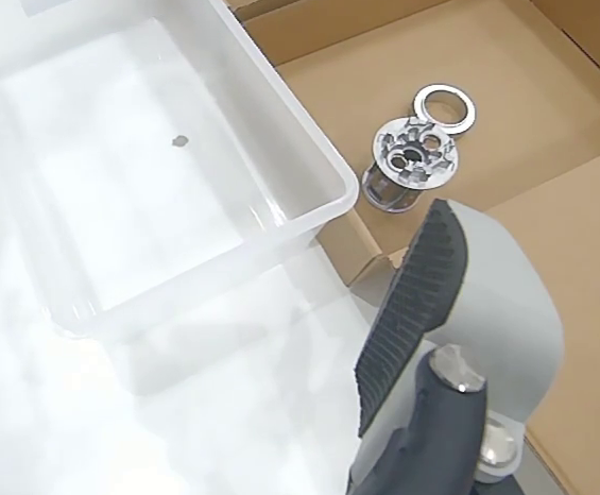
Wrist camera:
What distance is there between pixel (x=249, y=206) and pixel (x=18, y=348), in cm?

Around 19.5cm.

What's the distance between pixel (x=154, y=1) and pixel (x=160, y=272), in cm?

Around 26.2cm.

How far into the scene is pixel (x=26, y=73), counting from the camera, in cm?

Around 40.8cm.

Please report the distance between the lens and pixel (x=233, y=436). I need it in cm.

Around 34.2cm.

